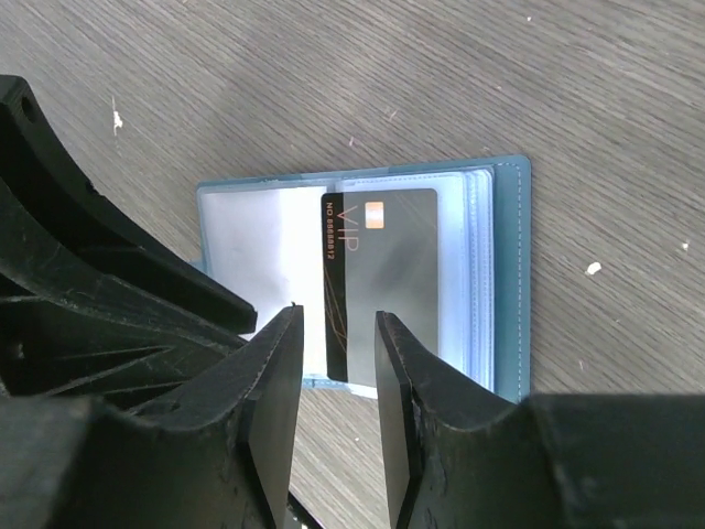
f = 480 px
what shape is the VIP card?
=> It's a rectangle with rounded corners.
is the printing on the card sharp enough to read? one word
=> Yes
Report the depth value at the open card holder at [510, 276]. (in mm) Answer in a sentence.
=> The open card holder at [510, 276] sits about 186 mm away.
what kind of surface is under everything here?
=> grey, wood-grain-patterned surface
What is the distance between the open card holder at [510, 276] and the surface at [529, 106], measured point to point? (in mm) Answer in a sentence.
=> It's about 65 mm.
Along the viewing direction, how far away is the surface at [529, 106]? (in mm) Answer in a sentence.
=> The camera is 182 mm from the surface at [529, 106].
